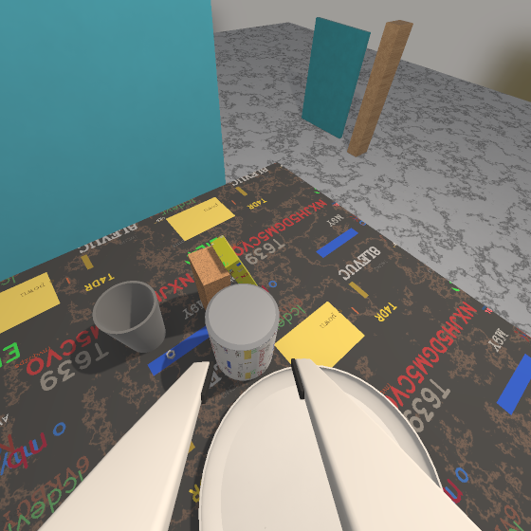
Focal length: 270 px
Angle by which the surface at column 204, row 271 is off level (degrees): 1
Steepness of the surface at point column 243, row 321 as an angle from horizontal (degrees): 0
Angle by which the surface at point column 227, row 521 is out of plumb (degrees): 90
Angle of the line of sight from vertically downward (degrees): 38
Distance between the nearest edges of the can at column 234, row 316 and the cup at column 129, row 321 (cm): 6.1
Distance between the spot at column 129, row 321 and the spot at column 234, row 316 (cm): 17.1
